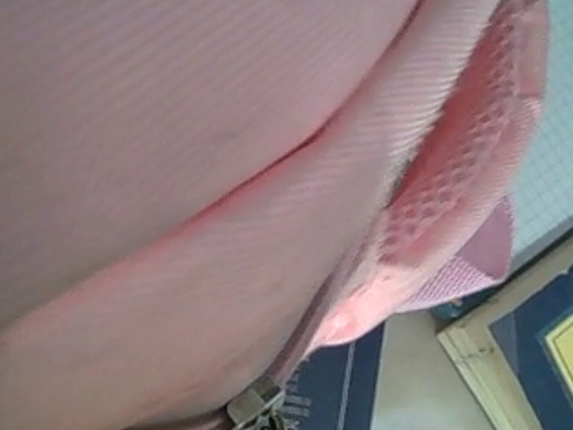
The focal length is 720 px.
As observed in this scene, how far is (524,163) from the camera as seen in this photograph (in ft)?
0.855

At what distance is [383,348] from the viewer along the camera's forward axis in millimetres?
234

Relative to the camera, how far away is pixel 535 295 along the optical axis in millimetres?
224

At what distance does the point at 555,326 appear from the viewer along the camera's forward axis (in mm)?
225

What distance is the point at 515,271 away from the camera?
24.7 cm

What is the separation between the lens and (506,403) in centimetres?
22.6

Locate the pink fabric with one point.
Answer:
(59, 103)

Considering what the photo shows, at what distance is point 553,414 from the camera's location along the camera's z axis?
0.725 ft
